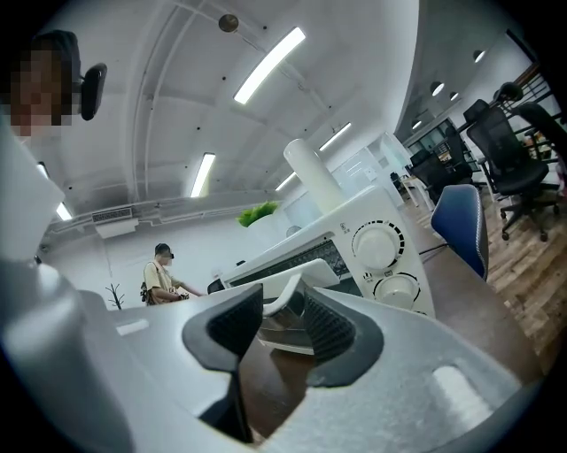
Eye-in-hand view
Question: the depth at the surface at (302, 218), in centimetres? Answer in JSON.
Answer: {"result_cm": 559.4}

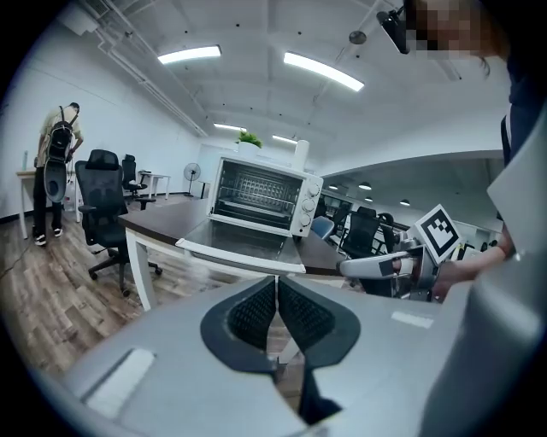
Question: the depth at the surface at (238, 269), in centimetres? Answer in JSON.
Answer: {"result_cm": 29.3}

